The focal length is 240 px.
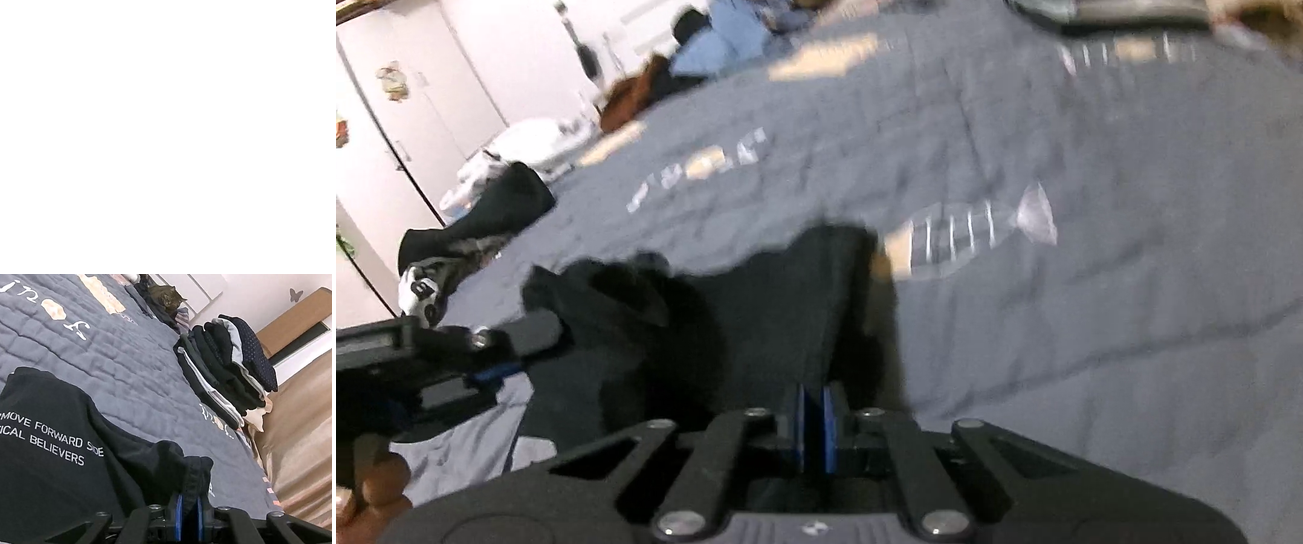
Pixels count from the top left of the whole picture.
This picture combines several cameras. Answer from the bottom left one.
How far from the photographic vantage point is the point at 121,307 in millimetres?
795

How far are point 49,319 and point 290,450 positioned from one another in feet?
4.82

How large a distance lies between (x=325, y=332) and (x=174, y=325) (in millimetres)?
1292

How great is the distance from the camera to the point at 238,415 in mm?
879

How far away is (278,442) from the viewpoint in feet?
4.82

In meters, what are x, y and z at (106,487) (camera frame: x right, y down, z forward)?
(-0.050, 0.064, 0.190)

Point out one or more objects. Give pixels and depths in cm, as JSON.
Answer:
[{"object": "black T-shirt", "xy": [46, 470], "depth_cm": 15.7}]

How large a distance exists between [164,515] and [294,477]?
143.8 cm

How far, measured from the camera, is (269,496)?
0.67 m

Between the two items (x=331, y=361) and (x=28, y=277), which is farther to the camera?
(x=331, y=361)

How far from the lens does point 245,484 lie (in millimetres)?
567

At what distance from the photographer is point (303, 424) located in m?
1.39

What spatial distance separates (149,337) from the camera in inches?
31.45

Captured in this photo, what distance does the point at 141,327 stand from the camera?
82.2cm

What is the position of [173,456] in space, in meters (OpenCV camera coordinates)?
(0.005, 0.032, 0.162)

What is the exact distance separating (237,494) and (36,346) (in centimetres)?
46.6

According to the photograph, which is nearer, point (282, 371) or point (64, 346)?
point (64, 346)

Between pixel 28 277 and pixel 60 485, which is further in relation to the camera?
pixel 28 277
